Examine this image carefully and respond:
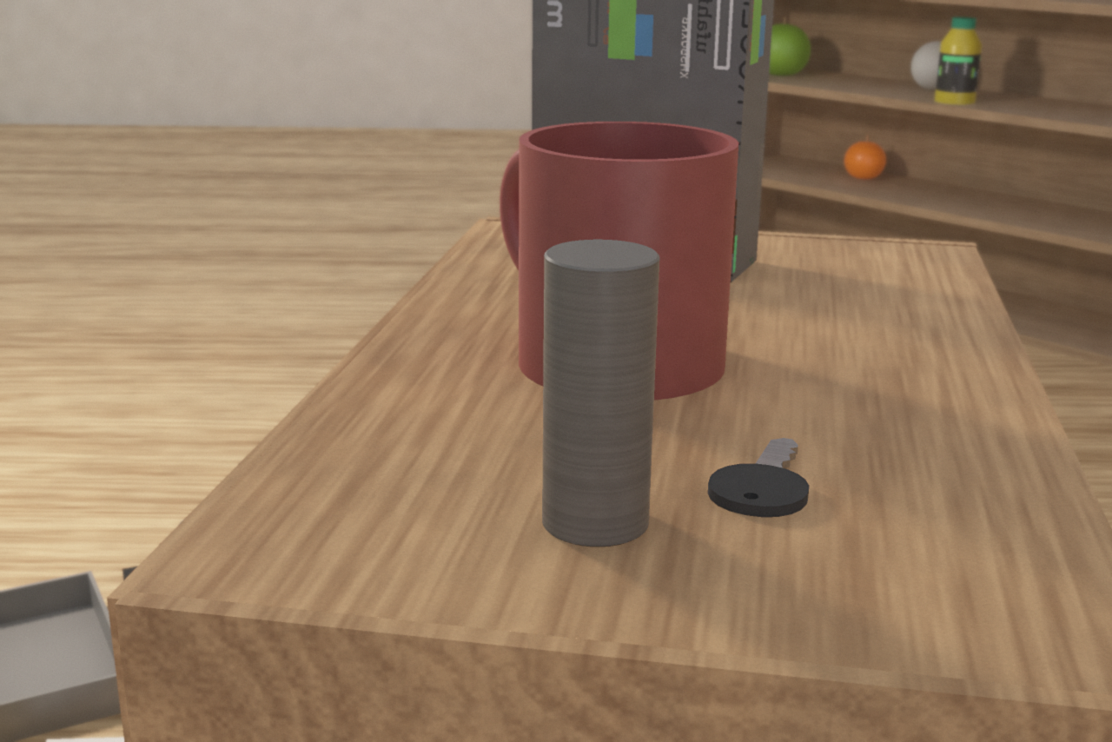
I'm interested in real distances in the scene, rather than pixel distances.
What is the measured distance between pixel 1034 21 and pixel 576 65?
1446 mm

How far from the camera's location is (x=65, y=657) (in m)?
0.995

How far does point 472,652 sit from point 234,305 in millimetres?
1624

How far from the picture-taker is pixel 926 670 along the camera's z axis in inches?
10.76

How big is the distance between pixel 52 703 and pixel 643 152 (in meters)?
0.665

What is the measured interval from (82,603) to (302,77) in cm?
228.0

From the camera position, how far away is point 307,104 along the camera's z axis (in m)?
3.173

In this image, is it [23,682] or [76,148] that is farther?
[76,148]

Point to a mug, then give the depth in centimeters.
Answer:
(635, 211), 39.3 centimeters

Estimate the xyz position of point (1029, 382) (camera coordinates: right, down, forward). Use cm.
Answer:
(15.7, 0.4, 43.4)

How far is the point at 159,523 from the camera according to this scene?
1.211 meters

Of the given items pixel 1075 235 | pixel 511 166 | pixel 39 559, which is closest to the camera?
pixel 511 166

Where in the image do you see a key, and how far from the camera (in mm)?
(762, 484), 350 mm

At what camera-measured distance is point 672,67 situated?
521mm

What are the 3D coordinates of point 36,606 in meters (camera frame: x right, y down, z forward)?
(-0.416, 0.189, 1.048)

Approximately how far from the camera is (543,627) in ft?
0.942

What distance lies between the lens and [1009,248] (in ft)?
6.192

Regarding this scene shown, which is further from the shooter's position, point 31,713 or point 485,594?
point 31,713

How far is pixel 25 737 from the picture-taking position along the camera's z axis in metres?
0.905
